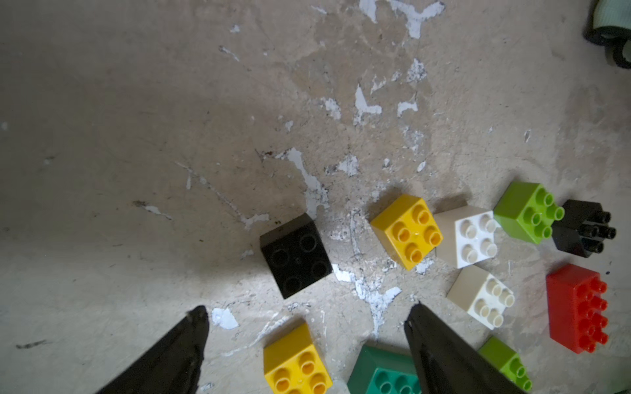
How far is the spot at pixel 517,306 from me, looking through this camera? 196 mm
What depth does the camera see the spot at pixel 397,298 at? 164 mm
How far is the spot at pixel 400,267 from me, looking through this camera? 162 mm
